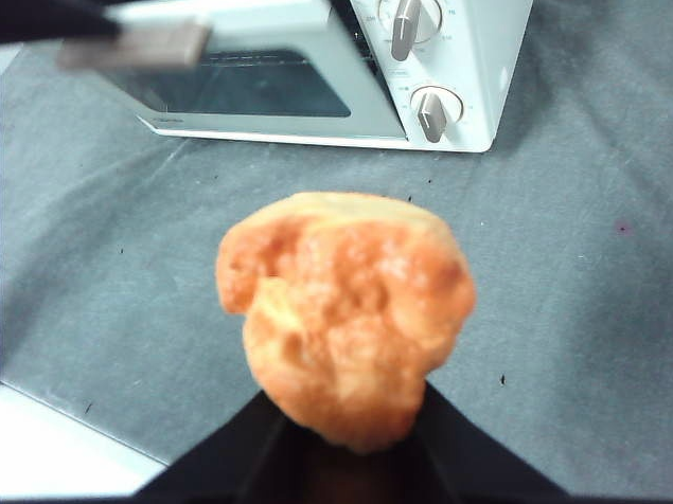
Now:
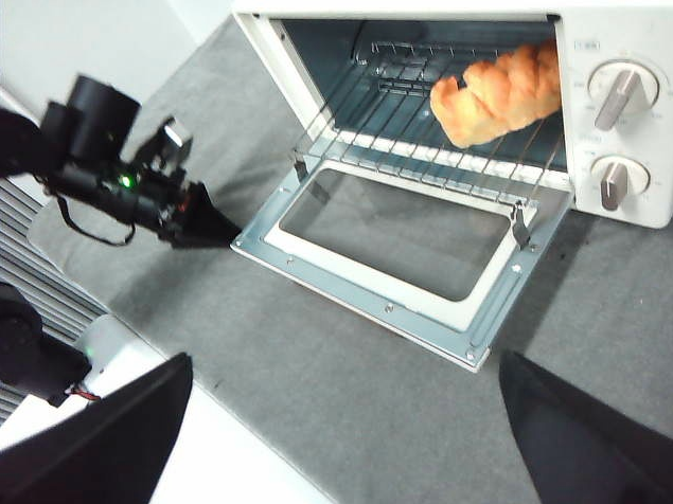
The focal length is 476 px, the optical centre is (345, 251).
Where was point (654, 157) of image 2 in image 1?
[458, 81]
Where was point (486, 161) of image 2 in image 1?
[322, 117]
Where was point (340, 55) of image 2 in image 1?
hidden
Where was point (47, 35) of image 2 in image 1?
out of view
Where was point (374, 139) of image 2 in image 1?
[212, 114]
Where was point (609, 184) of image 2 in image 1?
[426, 116]
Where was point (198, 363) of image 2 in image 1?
[65, 391]
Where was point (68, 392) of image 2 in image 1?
out of view
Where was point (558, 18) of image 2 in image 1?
out of view
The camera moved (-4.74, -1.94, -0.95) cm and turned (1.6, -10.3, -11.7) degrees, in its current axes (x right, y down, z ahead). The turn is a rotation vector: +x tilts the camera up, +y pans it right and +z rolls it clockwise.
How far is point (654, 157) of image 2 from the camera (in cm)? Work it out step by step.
Same point in image 1: (458, 81)
Lens distortion: small
Without the rotation = (458, 81) rotated by (-1.6, 10.3, 11.7) degrees = (585, 122)
Disparity in x = 585 - 654 = -69 px
Pixels from centre = 585 - 345 = 240 px
Depth = (focal length × move right - pixels from centre × move ahead) / disparity = (476 × (-4.74) - 240 × (-0.95)) / (-69) = (-2256.24 - (-228)) / (-69) = -2028.24 / (-69) = 29.4 cm
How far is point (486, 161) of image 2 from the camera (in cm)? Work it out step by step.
Same point in image 1: (322, 117)
Lens distortion: small
Without the rotation = (322, 117) rotated by (-1.6, 10.3, 11.7) degrees = (434, 136)
Disparity in x = 434 - 486 = -52 px
Pixels from centre = 434 - 345 = 89 px
Depth = (focal length × move right - pixels from centre × move ahead) / disparity = (476 × (-4.74) - 89 × (-0.95)) / (-52) = (-2256.24 - (-84.55)) / (-52) = -2171.69 / (-52) = 41.8 cm
